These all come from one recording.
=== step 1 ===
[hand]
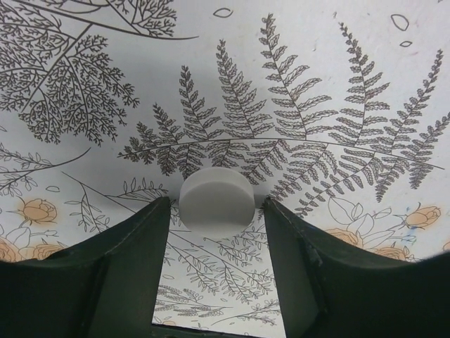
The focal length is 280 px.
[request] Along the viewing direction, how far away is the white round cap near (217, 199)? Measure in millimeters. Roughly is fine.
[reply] 134
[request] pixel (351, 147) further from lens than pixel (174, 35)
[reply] yes
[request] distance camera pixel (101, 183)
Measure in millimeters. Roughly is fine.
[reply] 142
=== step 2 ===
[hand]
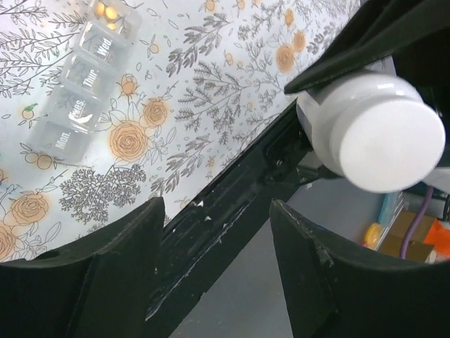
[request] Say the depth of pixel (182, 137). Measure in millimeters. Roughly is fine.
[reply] 320
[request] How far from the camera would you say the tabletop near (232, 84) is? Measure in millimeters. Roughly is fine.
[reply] 350
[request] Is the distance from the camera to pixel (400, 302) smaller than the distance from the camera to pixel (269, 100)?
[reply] yes
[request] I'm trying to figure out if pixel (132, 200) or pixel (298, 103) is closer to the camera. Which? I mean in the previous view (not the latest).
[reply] pixel (298, 103)
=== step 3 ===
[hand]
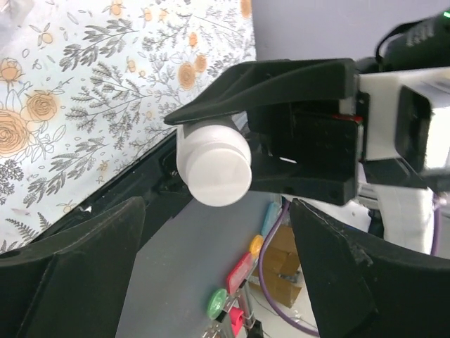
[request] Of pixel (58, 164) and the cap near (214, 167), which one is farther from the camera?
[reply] pixel (58, 164)
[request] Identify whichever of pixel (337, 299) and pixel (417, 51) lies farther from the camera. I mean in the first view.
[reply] pixel (417, 51)
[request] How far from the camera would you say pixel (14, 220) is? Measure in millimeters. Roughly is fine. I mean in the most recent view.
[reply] 267
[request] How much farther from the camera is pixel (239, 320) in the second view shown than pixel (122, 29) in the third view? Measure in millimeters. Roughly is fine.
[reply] 137
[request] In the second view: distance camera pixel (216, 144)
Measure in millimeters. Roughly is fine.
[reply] 353
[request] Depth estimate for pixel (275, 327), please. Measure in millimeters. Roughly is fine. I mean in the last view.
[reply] 2035
